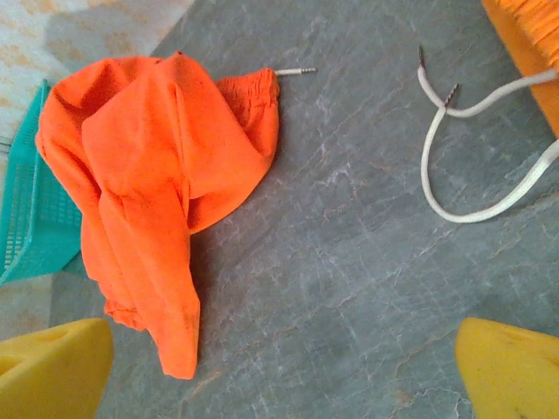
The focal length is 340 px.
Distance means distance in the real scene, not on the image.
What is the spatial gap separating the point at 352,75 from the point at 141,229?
23.6cm

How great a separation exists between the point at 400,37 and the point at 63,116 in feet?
1.184

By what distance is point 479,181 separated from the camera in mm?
206

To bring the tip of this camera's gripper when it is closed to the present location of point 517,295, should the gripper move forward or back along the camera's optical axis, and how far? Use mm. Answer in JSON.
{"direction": "forward", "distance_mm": 90}

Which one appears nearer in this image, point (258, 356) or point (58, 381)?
point (58, 381)

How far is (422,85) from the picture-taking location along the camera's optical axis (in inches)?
9.37

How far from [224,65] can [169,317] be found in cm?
29.9

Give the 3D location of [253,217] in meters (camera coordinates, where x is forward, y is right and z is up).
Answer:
(0.337, -0.029, -0.011)

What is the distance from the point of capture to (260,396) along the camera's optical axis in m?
0.293

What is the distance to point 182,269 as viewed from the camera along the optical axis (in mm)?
335

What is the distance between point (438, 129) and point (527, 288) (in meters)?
0.110

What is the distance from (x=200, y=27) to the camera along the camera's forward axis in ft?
1.576

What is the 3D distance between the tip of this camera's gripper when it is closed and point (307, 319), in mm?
190

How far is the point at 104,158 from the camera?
0.335 m

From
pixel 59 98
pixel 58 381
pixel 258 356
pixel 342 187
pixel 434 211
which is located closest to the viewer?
pixel 58 381

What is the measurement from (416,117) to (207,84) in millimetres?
192

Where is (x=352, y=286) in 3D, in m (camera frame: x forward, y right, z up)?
(0.252, 0.051, -0.059)

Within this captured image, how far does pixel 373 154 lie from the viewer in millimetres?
259

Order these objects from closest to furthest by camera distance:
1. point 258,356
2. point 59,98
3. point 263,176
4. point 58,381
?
point 58,381
point 258,356
point 263,176
point 59,98

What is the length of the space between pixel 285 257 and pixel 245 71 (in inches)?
8.74

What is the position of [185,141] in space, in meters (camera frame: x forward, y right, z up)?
(0.320, -0.091, 0.061)

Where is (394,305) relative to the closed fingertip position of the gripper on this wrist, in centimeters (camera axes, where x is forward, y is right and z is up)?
(13.5, 7.4, -3.2)

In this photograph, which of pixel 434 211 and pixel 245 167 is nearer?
pixel 434 211

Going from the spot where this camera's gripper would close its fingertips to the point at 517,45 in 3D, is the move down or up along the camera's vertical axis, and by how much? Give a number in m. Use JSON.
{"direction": "up", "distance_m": 0.117}

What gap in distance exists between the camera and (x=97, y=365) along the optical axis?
87mm

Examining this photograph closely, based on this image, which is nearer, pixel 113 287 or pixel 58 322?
pixel 113 287

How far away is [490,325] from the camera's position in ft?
0.276
